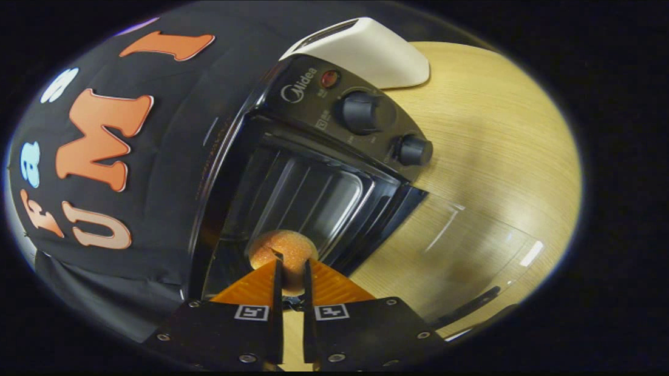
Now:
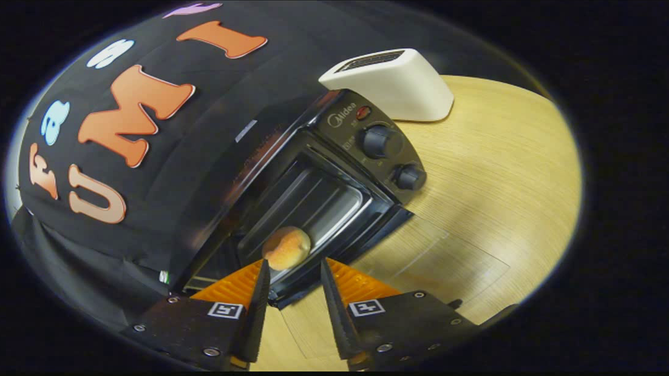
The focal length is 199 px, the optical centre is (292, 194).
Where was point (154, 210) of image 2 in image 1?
[153, 231]
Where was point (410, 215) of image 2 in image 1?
[424, 194]
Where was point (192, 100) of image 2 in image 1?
[154, 111]
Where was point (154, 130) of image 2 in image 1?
[127, 150]
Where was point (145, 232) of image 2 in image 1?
[151, 254]
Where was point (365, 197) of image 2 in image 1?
[365, 181]
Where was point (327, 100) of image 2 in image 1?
[275, 72]
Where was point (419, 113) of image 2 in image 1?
[398, 78]
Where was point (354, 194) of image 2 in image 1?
[351, 180]
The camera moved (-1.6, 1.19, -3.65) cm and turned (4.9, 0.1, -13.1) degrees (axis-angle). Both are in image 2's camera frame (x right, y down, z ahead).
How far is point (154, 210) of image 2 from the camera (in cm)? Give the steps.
Match in image 1: (153, 231)
Lens distortion: too large to triangulate
Depth by eye ≈ 55.1 cm
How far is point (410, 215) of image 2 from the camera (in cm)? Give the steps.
Match in image 1: (424, 194)
Lens distortion: too large to triangulate
Depth by eye ≈ 19.9 cm
